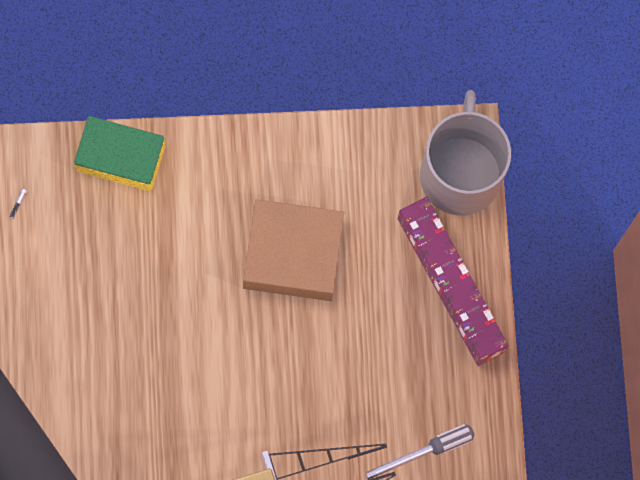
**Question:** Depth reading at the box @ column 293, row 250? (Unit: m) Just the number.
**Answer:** 2.39

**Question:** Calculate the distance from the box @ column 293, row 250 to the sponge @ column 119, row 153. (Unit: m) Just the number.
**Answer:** 0.22

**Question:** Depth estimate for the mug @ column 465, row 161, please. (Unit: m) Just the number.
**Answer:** 2.46

